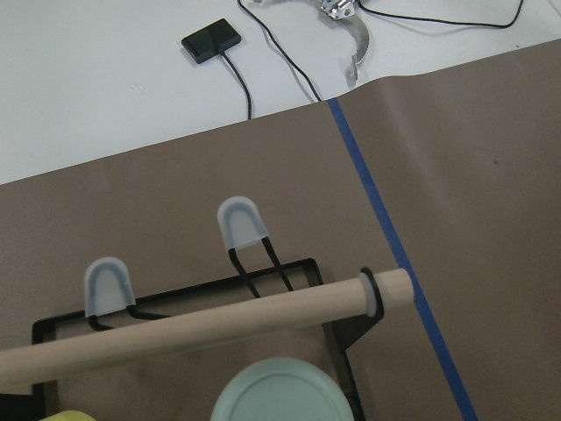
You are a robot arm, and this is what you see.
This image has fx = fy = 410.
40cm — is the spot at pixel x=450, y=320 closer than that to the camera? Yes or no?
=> yes
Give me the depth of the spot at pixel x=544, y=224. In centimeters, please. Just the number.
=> 35.1
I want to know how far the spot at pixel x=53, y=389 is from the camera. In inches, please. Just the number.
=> 12.2
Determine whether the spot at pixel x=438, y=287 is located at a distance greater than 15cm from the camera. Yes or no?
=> yes
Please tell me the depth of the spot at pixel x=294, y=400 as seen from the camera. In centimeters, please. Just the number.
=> 16.1
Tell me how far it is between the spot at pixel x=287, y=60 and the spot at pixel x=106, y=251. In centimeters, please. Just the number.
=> 37.0
